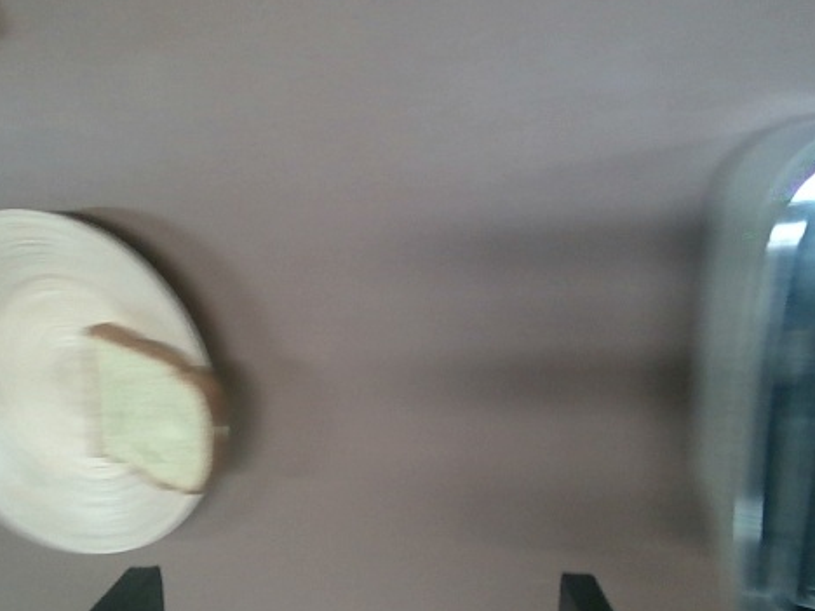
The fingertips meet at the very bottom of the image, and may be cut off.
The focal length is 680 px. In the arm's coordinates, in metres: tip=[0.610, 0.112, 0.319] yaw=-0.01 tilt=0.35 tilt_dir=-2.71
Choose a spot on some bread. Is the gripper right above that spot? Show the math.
Bread: at (157, 401)
Going straight down, the gripper lands at: (539, 308)
Gap right in the image ≈ -0.291 m
Gap up in the image ≈ -0.081 m
Image right, in the arm's axes = (cos(yaw), sin(yaw)) = (cos(-0.01), sin(-0.01)) = (1.000, -0.010)
Image up, in the arm's axes = (-sin(yaw), cos(yaw)) = (0.010, 1.000)
Move = gap right × image right + gap up × image up = -0.291 × (1.000, -0.010) + (-0.081) × (0.010, 1.000) = (-0.292, -0.078) m
New position = tip + move = (0.610, 0.112) + (-0.292, -0.078) = (0.318, 0.034) m
Distance to move = √((-0.292)² + (-0.078)²) = 0.302 m
Lined up (within 0.02 m)? 0.302 ≥ 0.02, so no
